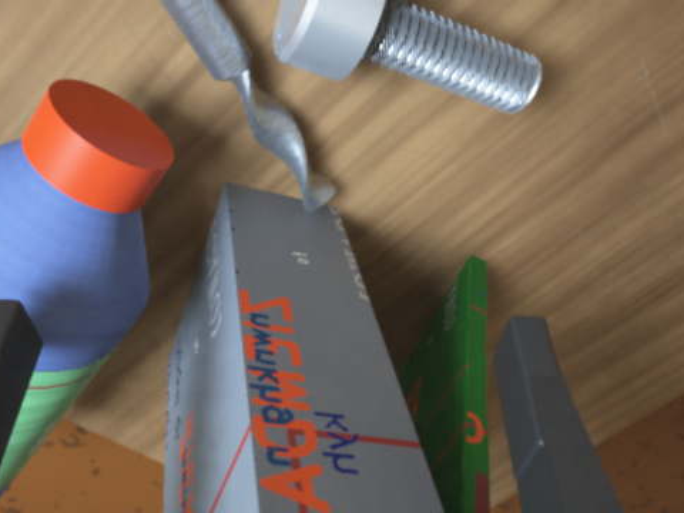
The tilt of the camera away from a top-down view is 38 degrees.
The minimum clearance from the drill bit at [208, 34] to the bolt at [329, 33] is 0.7 centimetres.
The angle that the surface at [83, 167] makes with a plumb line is 79 degrees.
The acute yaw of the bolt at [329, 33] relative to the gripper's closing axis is 22 degrees.
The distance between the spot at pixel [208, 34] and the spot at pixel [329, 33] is 3.2 centimetres.
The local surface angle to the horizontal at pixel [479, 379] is 90 degrees.
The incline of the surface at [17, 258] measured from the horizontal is 37 degrees.
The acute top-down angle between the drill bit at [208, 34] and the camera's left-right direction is 63 degrees.
